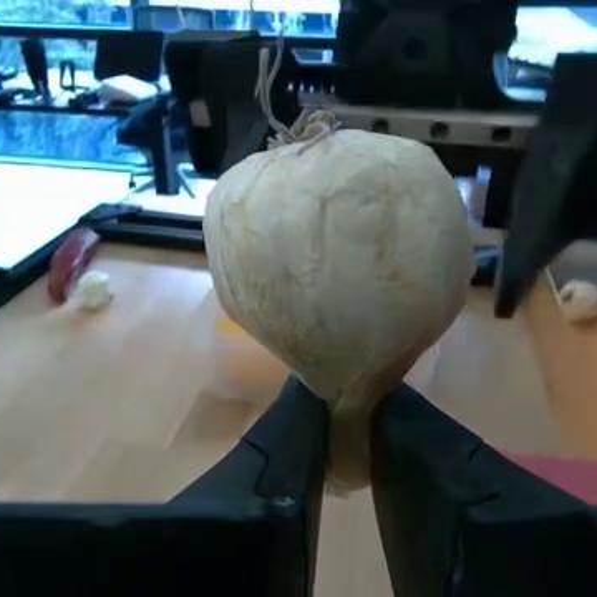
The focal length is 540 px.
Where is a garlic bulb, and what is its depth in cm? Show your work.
Pixel: (337, 234)
Endpoints: (265, 346), (467, 225)
Apparent size = sqrt((467 - 265)**2 + (346 - 225)**2) = 235 px
True size ~ 3.8 cm
Depth = focal length * true size / apparent size = 540 * 3.8 / 235 = 8.7 cm
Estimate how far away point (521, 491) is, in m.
0.061
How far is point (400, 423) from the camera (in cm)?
8.1
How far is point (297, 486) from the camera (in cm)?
6.2
